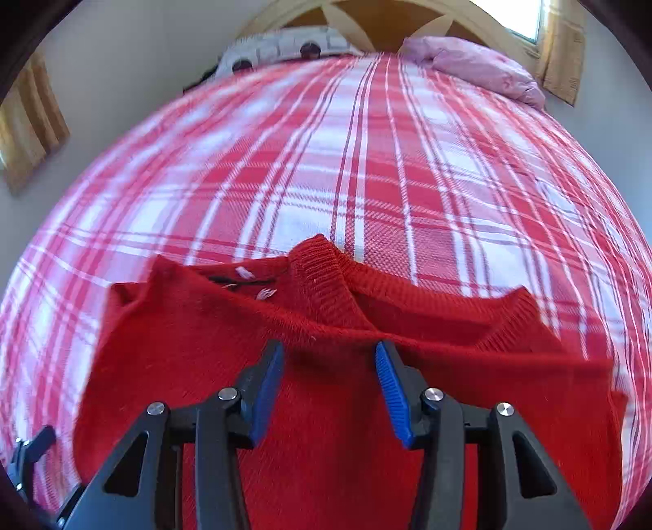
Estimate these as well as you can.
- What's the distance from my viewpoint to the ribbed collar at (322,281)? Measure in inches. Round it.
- 6 in, roughly.
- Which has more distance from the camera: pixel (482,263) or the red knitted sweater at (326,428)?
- I'd go with pixel (482,263).
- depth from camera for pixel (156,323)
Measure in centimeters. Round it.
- Somewhere near 14 cm.
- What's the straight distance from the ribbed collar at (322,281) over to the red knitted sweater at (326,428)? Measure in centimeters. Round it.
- roughly 8 cm
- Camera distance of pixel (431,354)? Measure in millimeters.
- 124 mm from the camera.
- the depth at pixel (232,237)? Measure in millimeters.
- I'd estimate 177 mm.
